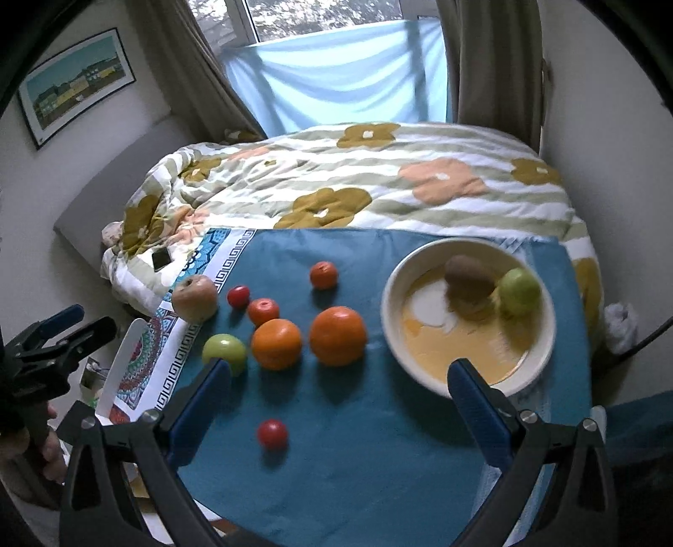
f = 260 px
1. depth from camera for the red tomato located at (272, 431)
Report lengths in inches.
8.5 inches
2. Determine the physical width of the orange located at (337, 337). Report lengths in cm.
5.7 centimeters
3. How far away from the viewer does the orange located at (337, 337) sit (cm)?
24.1 centimeters
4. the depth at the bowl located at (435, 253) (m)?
0.303 meters
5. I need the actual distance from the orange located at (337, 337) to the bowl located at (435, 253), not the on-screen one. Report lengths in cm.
16.3 centimeters
